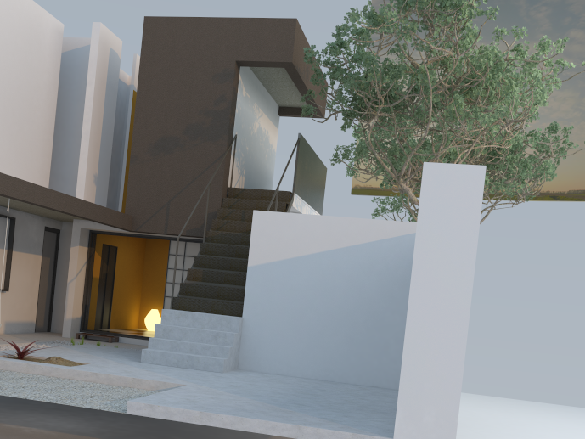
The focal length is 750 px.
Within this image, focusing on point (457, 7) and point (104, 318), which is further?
point (104, 318)

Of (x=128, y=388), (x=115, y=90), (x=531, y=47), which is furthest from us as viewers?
(x=531, y=47)

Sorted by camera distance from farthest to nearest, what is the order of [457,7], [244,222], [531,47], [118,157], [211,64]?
[531,47], [118,157], [211,64], [244,222], [457,7]

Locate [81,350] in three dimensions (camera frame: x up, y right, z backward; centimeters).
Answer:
(-189, -309, -1068)

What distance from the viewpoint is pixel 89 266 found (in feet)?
46.1

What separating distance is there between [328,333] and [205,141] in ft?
15.1

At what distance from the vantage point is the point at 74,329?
13.6 metres

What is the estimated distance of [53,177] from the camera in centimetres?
1485

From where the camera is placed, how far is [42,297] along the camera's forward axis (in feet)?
46.4

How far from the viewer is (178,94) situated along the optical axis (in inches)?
525

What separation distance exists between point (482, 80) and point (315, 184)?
4.41 m

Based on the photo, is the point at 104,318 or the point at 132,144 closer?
the point at 132,144

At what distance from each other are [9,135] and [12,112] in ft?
1.28

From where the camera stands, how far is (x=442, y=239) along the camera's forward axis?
6.08 m

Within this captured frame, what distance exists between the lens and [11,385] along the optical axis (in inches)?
286

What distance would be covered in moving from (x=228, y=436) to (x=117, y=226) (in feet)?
15.8

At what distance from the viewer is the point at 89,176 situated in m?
14.0

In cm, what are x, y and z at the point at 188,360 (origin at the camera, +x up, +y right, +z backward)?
(-185, -137, -972)

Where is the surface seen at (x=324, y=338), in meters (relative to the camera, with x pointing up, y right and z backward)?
(-1.62, 0.44, -10.17)

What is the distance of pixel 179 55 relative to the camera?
44.0 feet

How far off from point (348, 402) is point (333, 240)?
2.92 m

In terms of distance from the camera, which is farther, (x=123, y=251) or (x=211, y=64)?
(x=123, y=251)

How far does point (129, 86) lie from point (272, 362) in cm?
931
